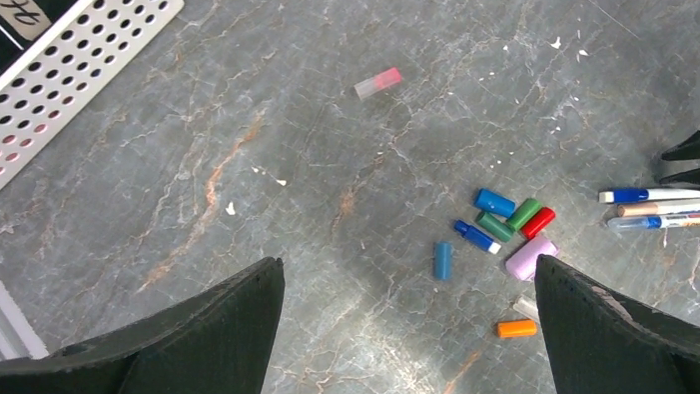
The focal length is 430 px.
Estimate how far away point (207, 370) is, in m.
0.09
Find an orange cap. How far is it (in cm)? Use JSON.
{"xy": [516, 327], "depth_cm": 36.0}
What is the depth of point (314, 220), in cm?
36.1
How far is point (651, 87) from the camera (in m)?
0.38
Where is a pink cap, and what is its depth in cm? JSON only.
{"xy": [379, 81], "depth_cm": 36.2}
